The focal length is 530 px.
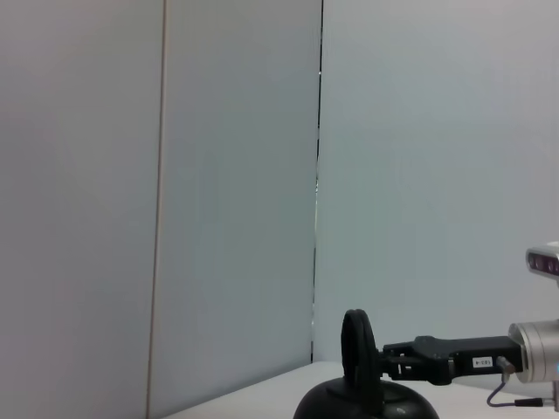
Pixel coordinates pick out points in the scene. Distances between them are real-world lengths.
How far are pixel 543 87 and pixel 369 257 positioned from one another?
379 mm

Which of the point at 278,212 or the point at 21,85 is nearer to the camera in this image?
the point at 21,85

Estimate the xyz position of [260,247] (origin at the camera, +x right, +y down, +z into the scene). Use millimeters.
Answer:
(-20, 56, 825)

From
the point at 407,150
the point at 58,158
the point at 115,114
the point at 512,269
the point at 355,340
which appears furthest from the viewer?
the point at 407,150

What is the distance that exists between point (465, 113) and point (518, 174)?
0.127m

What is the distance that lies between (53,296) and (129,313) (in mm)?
100

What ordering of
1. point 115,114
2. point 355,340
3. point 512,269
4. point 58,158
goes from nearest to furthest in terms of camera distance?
1. point 355,340
2. point 58,158
3. point 115,114
4. point 512,269

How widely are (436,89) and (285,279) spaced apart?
0.402m

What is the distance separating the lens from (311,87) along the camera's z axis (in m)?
0.963

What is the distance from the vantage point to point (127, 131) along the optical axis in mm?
599

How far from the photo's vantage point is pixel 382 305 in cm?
91.5

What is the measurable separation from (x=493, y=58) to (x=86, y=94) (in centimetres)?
62.1

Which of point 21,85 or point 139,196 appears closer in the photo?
point 21,85

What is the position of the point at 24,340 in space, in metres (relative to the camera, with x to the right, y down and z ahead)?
(-0.232, 0.120, 0.499)

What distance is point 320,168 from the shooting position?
3.228ft

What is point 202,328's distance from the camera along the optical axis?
0.709 meters

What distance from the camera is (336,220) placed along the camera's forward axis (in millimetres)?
964

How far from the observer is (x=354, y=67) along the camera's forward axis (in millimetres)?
964

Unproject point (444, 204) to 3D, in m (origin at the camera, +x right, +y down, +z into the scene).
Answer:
(0.278, -0.011, 0.870)

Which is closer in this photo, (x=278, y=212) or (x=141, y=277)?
(x=141, y=277)

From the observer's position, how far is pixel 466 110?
858mm

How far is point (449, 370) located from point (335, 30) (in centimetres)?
70.3

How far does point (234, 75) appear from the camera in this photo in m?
0.765
